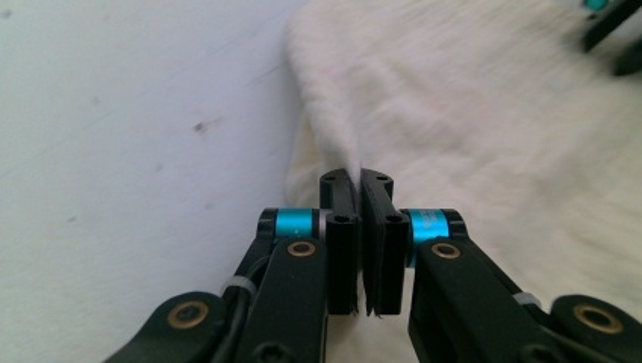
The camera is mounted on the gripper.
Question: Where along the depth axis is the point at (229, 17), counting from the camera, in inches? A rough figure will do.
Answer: It's 8 inches away.

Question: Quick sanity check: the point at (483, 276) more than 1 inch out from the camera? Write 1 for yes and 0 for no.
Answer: 1

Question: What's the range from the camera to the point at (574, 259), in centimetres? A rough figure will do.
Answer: I'd estimate 14 centimetres.

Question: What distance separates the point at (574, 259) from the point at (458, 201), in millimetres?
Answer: It's about 52 millimetres.

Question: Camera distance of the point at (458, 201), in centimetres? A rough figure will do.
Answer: Estimated at 15 centimetres.

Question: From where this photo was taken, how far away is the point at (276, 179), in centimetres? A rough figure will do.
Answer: The camera is 15 centimetres from the point at (276, 179).

